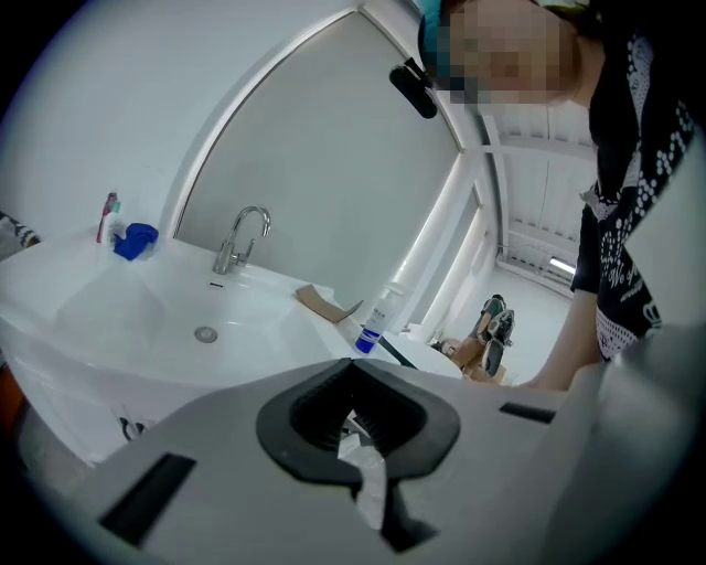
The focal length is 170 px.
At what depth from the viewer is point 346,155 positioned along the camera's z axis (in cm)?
80.2

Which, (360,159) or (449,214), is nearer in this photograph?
(360,159)

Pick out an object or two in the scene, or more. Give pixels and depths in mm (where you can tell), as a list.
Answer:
- blue cloth (135, 241)
- brown cardboard scrap (319, 301): 697 mm
- chrome curved tap (225, 257): 469 mm
- blue label (377, 323): 474 mm

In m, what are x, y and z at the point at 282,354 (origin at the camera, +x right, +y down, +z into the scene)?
(-0.221, 0.242, 0.485)

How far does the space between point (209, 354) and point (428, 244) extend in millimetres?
1637

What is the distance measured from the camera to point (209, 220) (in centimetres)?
56.6

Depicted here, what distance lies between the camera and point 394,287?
1.563 feet

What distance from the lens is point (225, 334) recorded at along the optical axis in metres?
0.43

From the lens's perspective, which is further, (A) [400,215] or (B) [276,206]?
(A) [400,215]

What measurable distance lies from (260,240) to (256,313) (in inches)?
15.58

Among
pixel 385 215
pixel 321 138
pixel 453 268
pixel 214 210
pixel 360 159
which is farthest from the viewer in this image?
pixel 453 268

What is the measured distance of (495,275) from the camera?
3216mm

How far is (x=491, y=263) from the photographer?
10.160ft

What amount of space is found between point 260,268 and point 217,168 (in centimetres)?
48.1

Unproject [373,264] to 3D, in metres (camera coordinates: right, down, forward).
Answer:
(0.169, -0.122, 1.285)

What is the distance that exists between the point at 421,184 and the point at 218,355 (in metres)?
1.66

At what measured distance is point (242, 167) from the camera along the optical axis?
559 mm

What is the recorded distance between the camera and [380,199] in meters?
1.06
